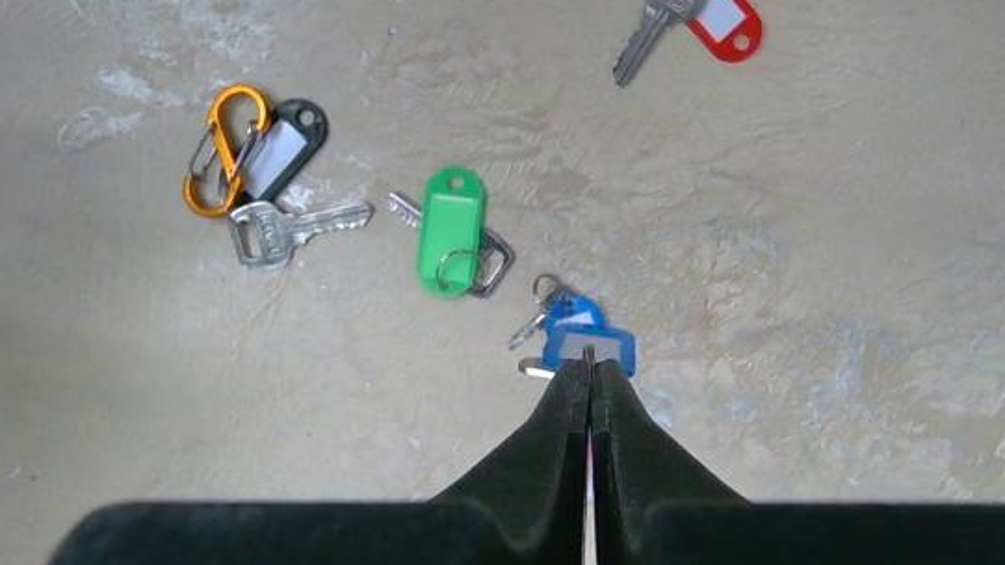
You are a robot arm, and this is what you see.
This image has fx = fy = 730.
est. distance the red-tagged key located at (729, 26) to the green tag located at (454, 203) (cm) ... 12
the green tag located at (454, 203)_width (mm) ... 22
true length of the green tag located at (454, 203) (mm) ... 48
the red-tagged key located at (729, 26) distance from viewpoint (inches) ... 11
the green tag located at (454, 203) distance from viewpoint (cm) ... 27
